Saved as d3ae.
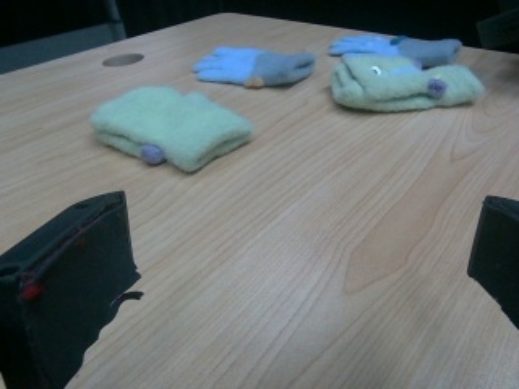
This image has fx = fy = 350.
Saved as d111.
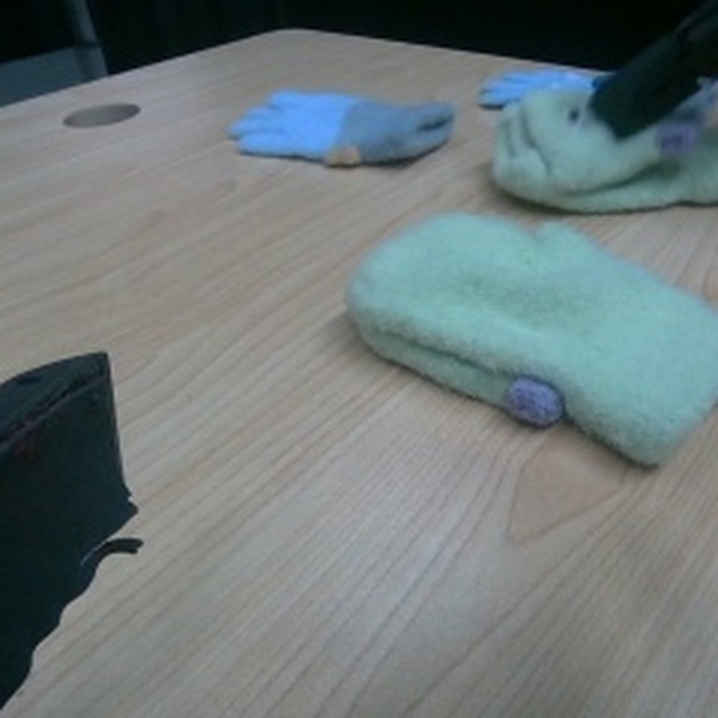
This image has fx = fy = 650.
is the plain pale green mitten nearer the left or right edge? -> right
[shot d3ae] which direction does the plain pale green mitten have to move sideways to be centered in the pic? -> right
